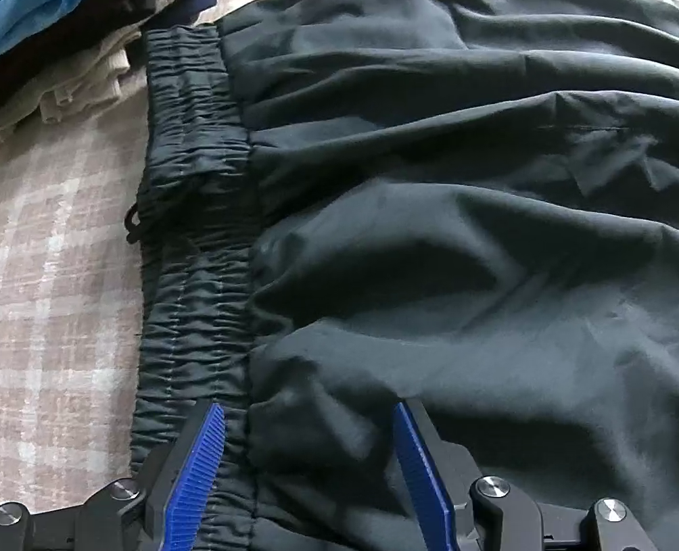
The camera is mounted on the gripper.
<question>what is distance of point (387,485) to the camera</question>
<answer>Roughly 12 centimetres.</answer>
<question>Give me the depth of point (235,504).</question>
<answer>12 centimetres or so.</answer>
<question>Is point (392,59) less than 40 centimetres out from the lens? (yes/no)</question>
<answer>Yes.</answer>
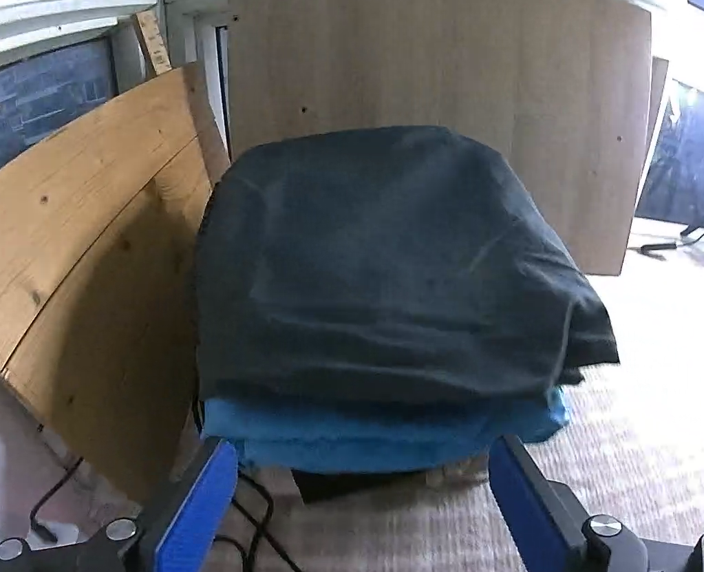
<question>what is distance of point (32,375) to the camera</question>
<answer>Roughly 20 centimetres.</answer>
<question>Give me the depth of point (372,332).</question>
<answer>21 centimetres or so.</answer>
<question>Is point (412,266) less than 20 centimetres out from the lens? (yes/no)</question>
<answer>No.</answer>
